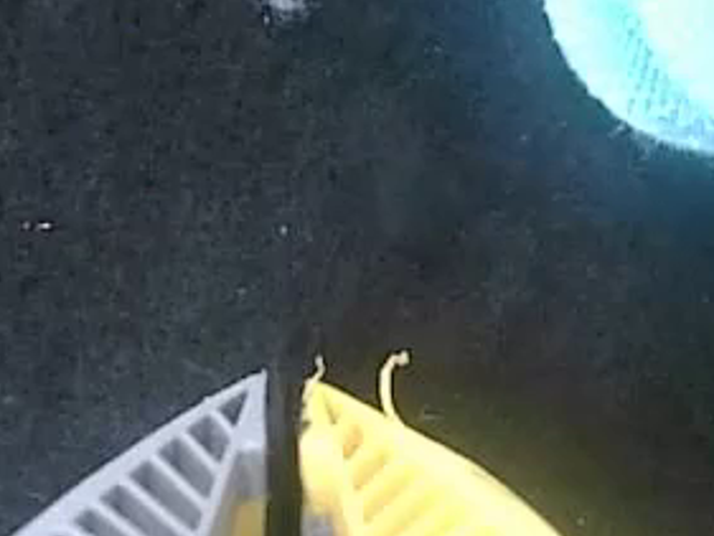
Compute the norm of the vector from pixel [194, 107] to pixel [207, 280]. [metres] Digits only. 0.021
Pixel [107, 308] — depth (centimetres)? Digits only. 13.8
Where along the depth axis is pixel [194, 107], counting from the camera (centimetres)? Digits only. 13.9
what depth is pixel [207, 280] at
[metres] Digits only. 0.138
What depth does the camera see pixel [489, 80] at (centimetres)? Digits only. 14.0
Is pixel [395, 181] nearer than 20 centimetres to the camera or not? Yep
